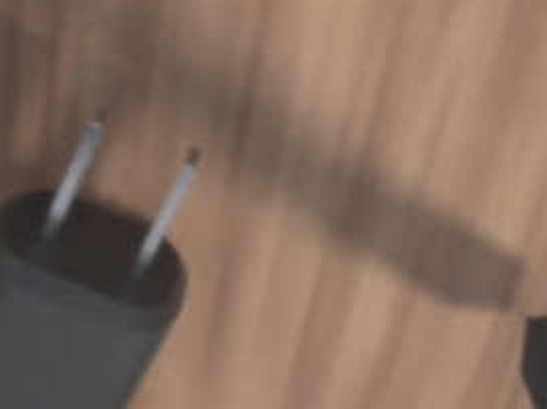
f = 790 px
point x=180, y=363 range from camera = 134 mm
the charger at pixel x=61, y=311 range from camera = 101 mm
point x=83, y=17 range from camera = 106 mm
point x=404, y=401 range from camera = 136 mm
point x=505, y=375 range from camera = 132 mm
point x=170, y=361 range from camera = 134 mm
